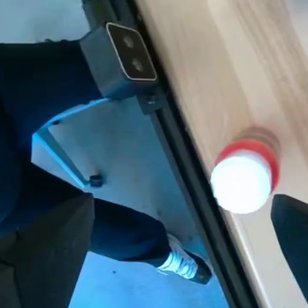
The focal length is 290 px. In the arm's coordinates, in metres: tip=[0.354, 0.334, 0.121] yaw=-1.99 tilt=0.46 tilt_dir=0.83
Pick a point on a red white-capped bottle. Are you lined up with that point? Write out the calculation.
Red white-capped bottle: at (244, 180)
Going straight down, the gripper lands at: (208, 184)
Gap right in the picture ~ 0.017 m
Gap up in the picture ~ 0.004 m
Picture right, in the arm's axes = (cos(yaw), sin(yaw)) = (cos(-1.99), sin(-1.99)) = (-0.407, -0.913)
Picture up, in the arm's axes = (-sin(yaw), cos(yaw)) = (0.913, -0.407)
Move = gap right * picture right + gap up * picture up = 0.017 * (-0.407, -0.913) + 0.004 * (0.913, -0.407) = (-0.003, -0.017) m
Goal = tip + move = (0.354, 0.334) + (-0.003, -0.017) = (0.351, 0.317) m
Length of the move = sqrt((-0.003)**2 + (-0.017)**2) = 0.017 m
Lined up (within 0.02 m)? 0.017 < 0.02, so yes
